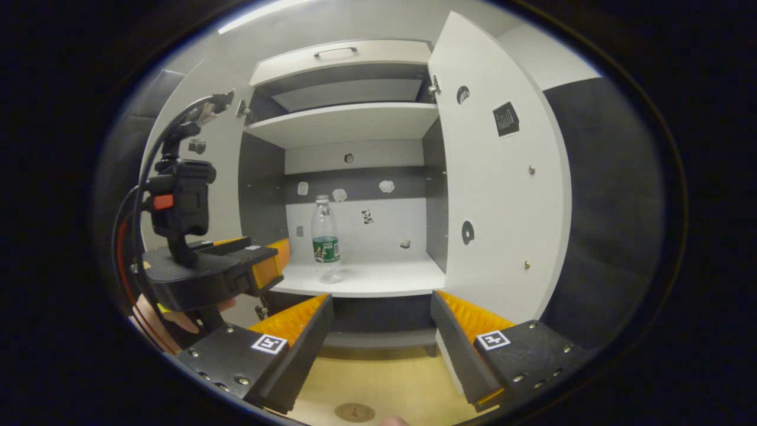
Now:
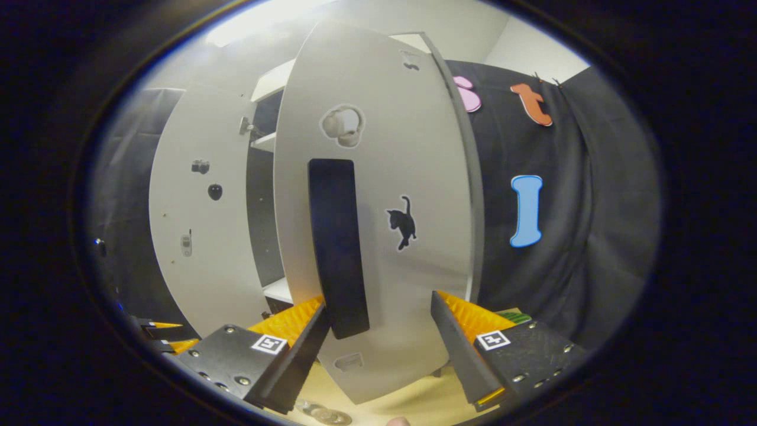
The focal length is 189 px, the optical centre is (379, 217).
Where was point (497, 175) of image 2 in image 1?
hidden
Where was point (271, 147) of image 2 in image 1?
[268, 131]
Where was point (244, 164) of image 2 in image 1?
[238, 147]
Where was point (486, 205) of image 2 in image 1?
hidden
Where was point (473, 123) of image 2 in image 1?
hidden
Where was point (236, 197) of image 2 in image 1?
[229, 182]
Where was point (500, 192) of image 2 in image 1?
hidden
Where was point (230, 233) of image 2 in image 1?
[224, 221]
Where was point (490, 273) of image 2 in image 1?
hidden
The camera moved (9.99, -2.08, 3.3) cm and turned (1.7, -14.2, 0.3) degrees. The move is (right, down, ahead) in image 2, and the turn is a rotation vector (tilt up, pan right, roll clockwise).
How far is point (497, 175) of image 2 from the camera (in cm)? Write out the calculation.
Same point in image 1: hidden, so can't triangulate
Depth by eye ≈ 58.9 cm
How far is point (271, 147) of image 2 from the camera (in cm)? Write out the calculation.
Same point in image 1: (268, 131)
Lens distortion: too large to triangulate
Depth by eye ≈ 46.1 cm
